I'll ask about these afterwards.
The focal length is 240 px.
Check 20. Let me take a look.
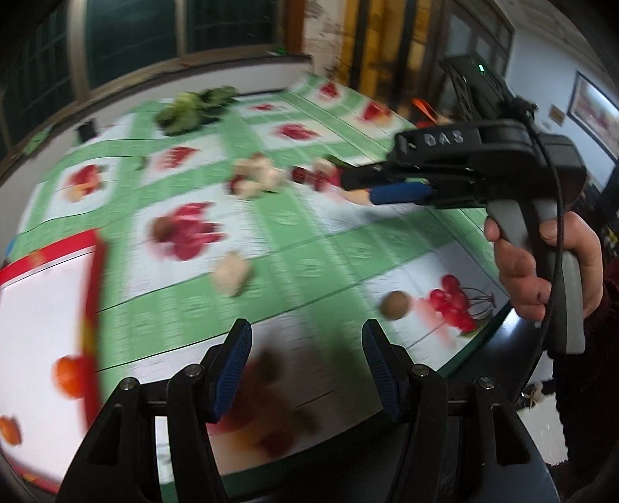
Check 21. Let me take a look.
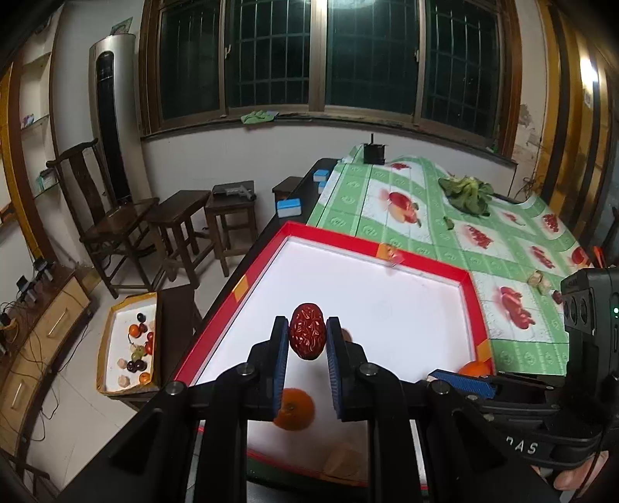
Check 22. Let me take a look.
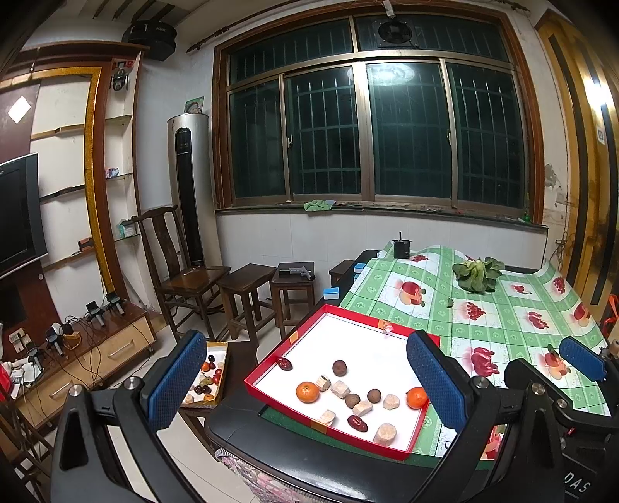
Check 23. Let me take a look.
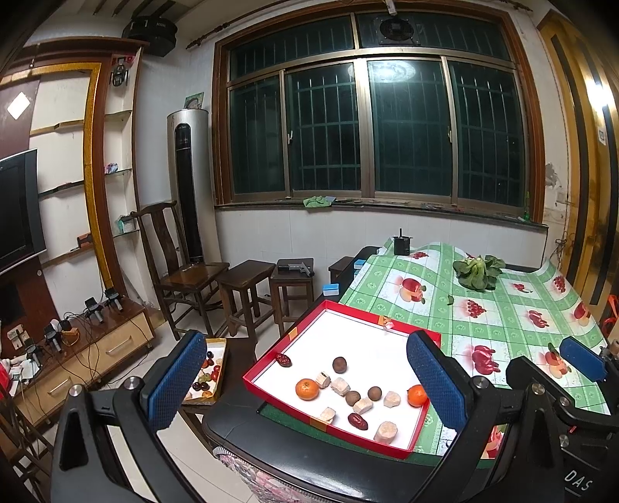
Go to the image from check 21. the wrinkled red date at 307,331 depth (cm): 10.6
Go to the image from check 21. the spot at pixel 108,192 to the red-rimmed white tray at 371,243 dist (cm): 168.9
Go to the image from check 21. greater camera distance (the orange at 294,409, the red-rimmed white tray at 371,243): red-rimmed white tray
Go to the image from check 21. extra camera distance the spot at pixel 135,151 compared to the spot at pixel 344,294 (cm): 93.4
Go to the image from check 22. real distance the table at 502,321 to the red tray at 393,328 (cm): 30.6
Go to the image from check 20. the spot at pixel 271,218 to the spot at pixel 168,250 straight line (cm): 10.6
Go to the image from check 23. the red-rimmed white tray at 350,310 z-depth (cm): 48.1
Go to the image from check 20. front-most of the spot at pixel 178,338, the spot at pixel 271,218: spot at pixel 178,338
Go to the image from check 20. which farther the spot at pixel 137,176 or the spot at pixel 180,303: spot at pixel 137,176
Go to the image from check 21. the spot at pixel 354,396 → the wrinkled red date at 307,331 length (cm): 4.3
